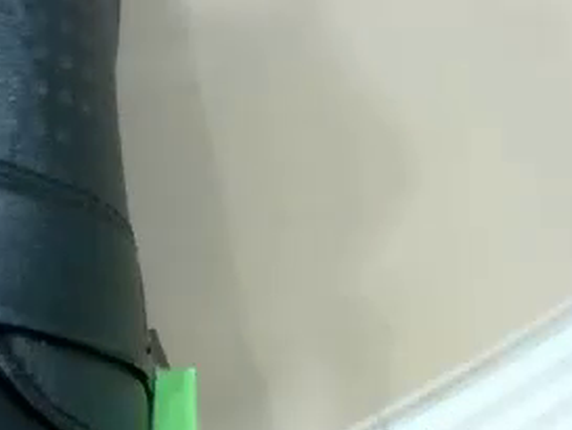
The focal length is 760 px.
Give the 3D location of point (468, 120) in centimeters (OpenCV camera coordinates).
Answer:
(5.5, -2.8, 22.4)

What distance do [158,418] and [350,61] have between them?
11.9 cm

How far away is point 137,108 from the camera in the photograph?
0.198 metres

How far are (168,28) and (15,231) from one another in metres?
0.111

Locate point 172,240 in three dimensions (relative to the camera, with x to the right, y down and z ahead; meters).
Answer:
(-0.032, 0.007, 0.212)

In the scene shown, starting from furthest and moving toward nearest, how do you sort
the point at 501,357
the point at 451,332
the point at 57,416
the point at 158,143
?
the point at 501,357 > the point at 451,332 > the point at 158,143 > the point at 57,416

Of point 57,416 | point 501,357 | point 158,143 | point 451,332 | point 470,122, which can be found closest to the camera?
point 57,416

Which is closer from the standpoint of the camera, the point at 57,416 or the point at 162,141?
the point at 57,416

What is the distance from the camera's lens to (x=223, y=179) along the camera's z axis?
0.210 meters

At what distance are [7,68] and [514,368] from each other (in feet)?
1.272

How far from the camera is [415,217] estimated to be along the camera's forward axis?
229 millimetres

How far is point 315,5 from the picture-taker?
0.662ft

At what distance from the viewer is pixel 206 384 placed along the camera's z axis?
0.228 metres

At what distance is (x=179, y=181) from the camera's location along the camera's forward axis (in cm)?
20.7

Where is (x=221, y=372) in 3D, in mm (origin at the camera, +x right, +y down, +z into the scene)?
(-19, 48, 228)

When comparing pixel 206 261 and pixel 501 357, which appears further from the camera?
pixel 501 357

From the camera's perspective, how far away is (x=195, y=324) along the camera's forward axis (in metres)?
0.222

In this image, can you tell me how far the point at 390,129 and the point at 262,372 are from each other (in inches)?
3.27

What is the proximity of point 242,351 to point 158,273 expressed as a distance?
1.45 inches

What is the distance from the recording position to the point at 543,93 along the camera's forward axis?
22.8cm

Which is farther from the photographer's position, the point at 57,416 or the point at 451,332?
the point at 451,332

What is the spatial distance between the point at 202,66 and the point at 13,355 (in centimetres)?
12.3

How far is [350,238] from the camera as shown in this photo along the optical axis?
22.5cm
